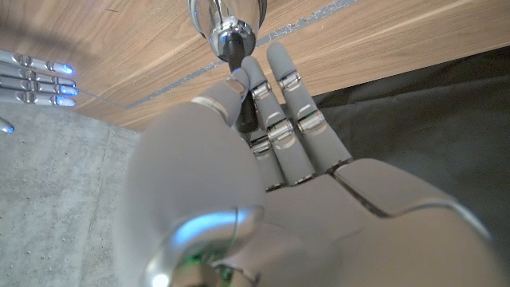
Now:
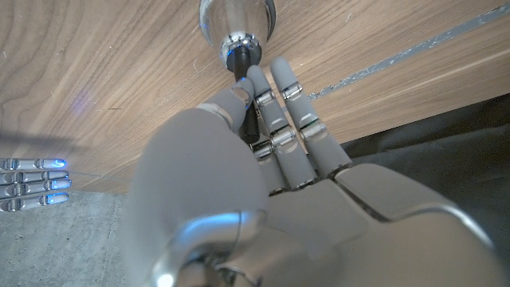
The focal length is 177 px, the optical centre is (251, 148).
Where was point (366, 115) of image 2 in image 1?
[338, 61]
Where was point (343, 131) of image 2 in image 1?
[319, 78]
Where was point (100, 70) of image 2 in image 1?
out of view
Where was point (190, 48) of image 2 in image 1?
out of view
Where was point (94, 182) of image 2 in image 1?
[90, 104]
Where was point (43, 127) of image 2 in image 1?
[45, 21]
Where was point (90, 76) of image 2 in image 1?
out of view
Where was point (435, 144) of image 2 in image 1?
[394, 99]
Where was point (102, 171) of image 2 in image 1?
[98, 90]
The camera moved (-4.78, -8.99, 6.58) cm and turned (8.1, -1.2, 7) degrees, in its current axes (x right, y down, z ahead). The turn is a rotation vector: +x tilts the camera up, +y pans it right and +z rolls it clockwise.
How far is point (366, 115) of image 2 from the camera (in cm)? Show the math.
Same point in image 1: (338, 61)
Lens distortion: small, but non-square pixels can throw off triangulation
Estimated depth: about 37.7 cm
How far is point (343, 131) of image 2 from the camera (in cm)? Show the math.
Same point in image 1: (319, 78)
Lens distortion: small, but non-square pixels can throw off triangulation
Estimated depth: about 43.6 cm
